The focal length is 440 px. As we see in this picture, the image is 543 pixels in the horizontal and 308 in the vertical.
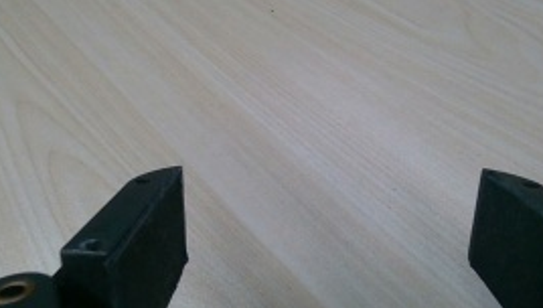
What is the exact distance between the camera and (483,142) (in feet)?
0.526

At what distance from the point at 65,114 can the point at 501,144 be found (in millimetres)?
178

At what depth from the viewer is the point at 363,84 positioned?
0.185m

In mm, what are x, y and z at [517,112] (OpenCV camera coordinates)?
(95, -16, 167)

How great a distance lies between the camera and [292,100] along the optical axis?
0.604ft

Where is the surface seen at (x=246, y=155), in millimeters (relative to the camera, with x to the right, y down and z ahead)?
(-10, 0, 170)

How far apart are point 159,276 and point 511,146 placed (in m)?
0.134

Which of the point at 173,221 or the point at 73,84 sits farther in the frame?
the point at 73,84

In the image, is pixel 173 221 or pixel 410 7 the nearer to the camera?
pixel 173 221

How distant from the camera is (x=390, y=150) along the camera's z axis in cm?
16.3

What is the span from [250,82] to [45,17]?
13.1cm

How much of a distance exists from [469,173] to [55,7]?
0.229 meters

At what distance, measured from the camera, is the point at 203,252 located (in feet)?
0.484

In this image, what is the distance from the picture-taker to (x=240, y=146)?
17.3 centimetres

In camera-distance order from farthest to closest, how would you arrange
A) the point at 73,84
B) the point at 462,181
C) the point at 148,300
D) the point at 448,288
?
the point at 73,84 > the point at 462,181 > the point at 448,288 > the point at 148,300

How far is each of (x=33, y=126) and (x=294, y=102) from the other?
11.3cm

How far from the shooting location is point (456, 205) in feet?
0.480

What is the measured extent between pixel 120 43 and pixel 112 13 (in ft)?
0.093

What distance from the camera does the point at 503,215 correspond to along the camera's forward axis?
86mm

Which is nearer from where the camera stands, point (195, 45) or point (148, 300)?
point (148, 300)

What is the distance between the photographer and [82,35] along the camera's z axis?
0.229 m

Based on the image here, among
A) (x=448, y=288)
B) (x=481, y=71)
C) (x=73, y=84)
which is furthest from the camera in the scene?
(x=73, y=84)

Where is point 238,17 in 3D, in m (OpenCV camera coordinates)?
(-0.017, -0.069, 0.223)
